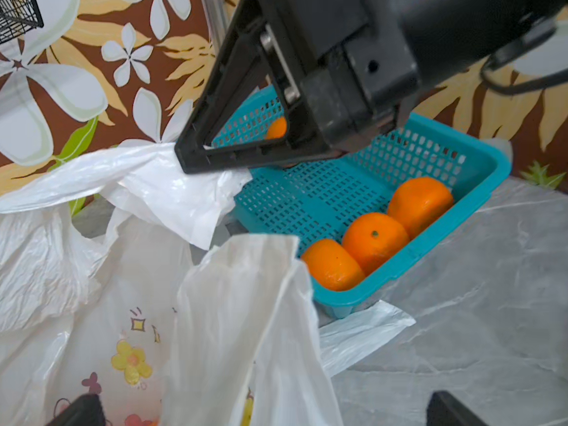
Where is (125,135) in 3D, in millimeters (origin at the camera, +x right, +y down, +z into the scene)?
(-308, -140, 626)

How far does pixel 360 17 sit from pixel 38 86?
57.5 cm

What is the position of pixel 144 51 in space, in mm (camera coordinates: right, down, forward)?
(-260, -280, 608)

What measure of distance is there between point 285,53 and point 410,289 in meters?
0.33

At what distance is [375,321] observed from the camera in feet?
1.17

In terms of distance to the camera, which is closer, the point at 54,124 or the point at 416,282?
the point at 416,282

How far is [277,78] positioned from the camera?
13.2 cm

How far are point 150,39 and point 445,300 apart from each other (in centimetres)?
62.5

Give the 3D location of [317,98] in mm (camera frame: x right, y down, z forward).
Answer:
(9, -31, 98)

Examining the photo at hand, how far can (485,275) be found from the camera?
0.39 m

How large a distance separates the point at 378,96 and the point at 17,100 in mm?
580

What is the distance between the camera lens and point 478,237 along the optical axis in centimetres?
42.9

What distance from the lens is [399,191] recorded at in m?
0.41

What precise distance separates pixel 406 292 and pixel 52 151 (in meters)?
0.57

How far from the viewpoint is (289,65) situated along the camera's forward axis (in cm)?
11.9

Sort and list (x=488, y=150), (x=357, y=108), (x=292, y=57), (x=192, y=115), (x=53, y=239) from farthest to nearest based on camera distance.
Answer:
(x=488, y=150) > (x=53, y=239) > (x=192, y=115) > (x=292, y=57) > (x=357, y=108)

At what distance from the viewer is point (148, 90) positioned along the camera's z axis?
64.0cm

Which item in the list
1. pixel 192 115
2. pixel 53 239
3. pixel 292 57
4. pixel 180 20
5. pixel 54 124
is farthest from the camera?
pixel 180 20

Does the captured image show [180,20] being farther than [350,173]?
Yes

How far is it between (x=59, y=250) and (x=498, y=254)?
44.5 cm

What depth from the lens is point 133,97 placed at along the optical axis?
61.7 cm

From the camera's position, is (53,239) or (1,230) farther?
(53,239)

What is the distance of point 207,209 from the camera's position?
0.16 metres
